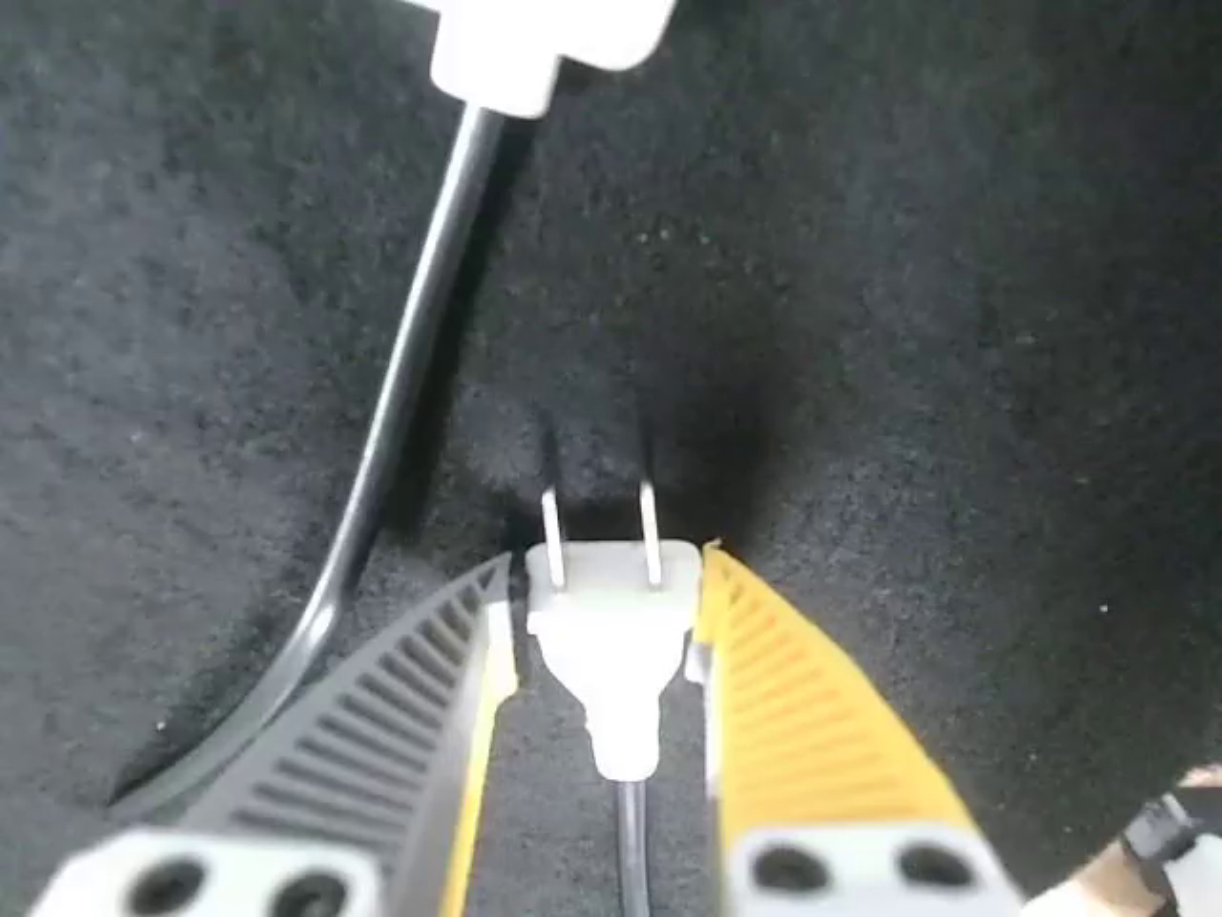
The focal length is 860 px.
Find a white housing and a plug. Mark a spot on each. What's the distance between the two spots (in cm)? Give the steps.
White housing: at (548, 44), depth ~ 8.4 cm
Plug: at (606, 642), depth ~ 11.2 cm
Difference across the image ~ 6.4 cm
Depth difference = 11.2 - 8.4 = 2.8 cm
Straight-line distance = sqrt(difference across the image**2 + depth difference**2) = sqrt(6.4**2 + 2.8**2) = 7.0 cm
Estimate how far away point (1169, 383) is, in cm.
11.3
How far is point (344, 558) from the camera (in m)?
0.12
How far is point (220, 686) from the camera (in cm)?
13.1
